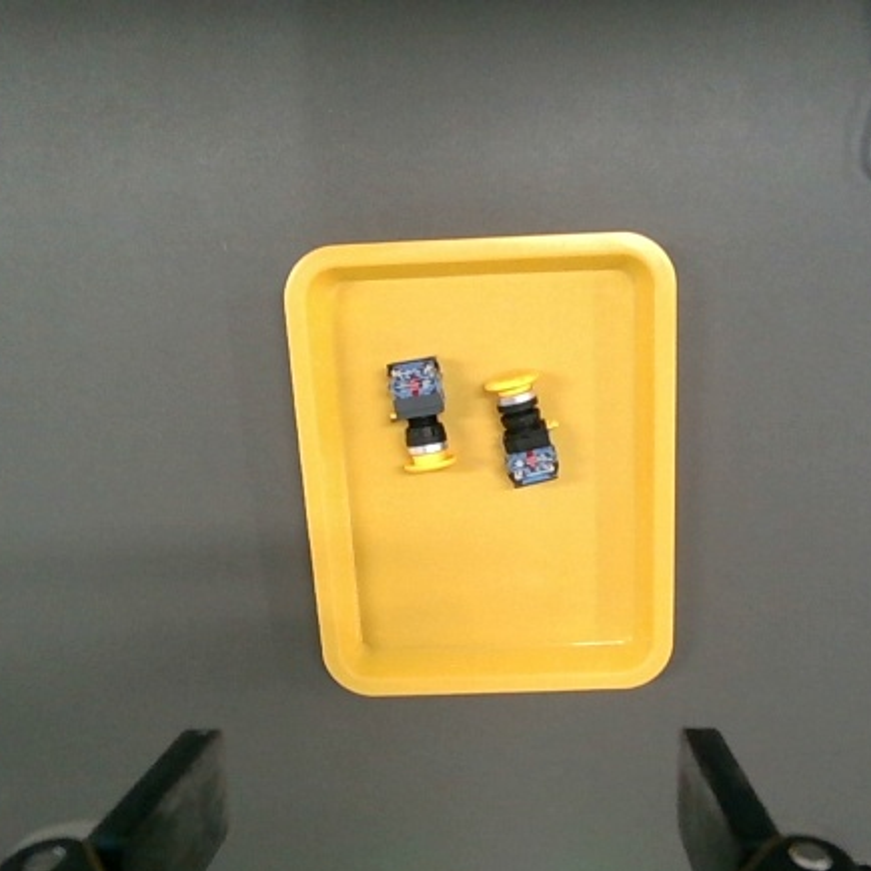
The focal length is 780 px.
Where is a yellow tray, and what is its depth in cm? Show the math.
Pixel: (463, 581)
Edges: (479, 239), (494, 692)
Size in pixels = √((494 − 479)² + (692 − 239)²) = 453 px
Physical size ≈ 33.6 cm
Distance from the camera = focal length × physical size / size in pixels = 780 × 33.6 / 453 = 57.9 cm
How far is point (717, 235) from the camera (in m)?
0.537
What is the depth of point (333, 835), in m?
0.666
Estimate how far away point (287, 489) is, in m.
0.592
